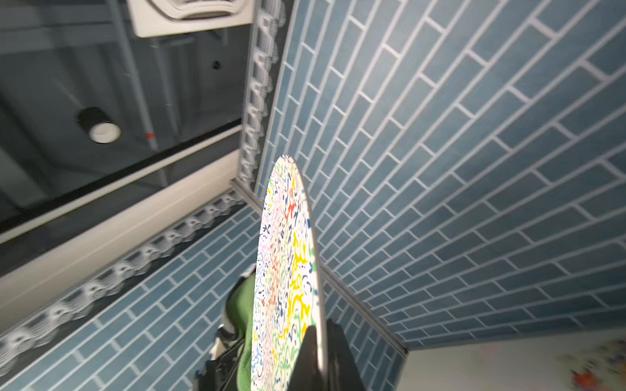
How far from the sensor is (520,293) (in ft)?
1.65

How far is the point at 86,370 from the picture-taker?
0.56 meters

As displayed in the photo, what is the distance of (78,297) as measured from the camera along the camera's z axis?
2.025 ft

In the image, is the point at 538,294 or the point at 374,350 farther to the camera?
the point at 374,350

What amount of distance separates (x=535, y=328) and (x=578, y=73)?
20.29 inches

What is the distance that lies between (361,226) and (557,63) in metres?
0.50

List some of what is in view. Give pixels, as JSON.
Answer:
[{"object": "plate", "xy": [288, 273]}]

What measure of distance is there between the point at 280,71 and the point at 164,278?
26.27 inches

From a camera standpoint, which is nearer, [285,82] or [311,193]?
[285,82]

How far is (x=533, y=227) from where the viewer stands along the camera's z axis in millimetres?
431

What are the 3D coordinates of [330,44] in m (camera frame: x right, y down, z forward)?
(0.038, -0.297, 0.497)

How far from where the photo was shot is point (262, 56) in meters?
0.60

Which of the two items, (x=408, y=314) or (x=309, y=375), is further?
(x=408, y=314)

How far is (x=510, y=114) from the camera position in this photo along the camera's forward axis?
377 mm

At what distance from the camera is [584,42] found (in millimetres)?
293

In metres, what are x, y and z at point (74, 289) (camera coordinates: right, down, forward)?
(-0.631, 0.232, 0.621)

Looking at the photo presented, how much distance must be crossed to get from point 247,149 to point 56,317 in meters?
0.64

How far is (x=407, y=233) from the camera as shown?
608 mm
